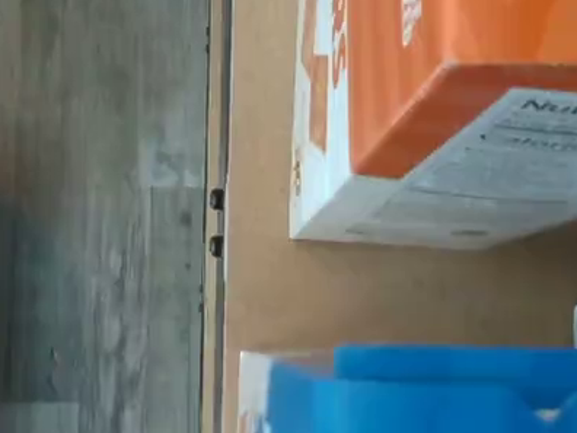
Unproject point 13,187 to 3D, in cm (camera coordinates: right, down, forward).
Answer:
(-31.9, -3.4, 102.7)

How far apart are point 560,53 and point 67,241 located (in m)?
0.95

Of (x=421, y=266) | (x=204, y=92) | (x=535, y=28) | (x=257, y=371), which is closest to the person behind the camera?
(x=535, y=28)

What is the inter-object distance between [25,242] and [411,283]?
77.6 cm

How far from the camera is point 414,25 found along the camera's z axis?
0.14 m

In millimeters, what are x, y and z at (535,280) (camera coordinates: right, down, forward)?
(93, 24, 330)

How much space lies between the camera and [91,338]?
1.01m

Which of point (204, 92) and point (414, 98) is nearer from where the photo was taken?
point (414, 98)

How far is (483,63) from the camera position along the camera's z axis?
0.392 ft

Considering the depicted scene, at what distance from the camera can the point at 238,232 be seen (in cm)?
32.3

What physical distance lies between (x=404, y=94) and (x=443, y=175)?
49 millimetres

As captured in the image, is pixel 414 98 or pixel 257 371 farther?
pixel 257 371

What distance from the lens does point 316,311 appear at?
32.1 centimetres

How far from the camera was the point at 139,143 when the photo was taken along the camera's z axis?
3.445 feet

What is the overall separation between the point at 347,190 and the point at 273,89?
0.12 metres

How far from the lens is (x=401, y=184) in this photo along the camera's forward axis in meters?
0.20

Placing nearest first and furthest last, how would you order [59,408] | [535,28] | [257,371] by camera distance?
1. [535,28]
2. [257,371]
3. [59,408]

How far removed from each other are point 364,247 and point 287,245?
29 millimetres

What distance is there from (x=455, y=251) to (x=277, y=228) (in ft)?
0.22

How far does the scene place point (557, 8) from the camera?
12.0cm

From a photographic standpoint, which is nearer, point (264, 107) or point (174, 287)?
point (264, 107)

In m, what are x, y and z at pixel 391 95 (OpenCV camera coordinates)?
(0.018, -0.021, 0.154)

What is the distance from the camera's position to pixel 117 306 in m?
1.02
